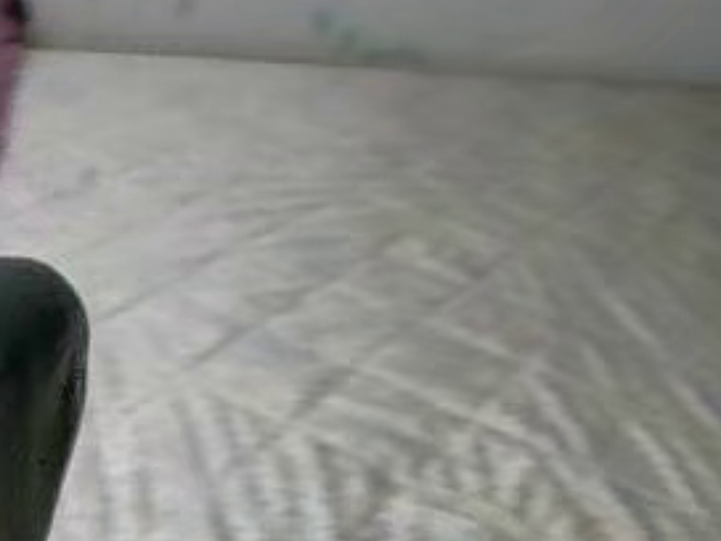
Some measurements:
Point (308,165) vs point (86,266): is the first one nearer the camera?
Nope.

Estimate the camera's range to point (406,255).
Point (406,255) sits about 40.0 in away.

If you measured straight from point (669,216) to point (634,282) with a ruler, what would you get?
Best guess: 7.3 in.

Please compute the straight-line distance between point (656,240) and point (406,255).
About 11.5 in apart.

Say the depth of point (634,282).
I'd estimate 40.8 in.

depth from camera for point (634,216)
Its depth is about 46.2 in.

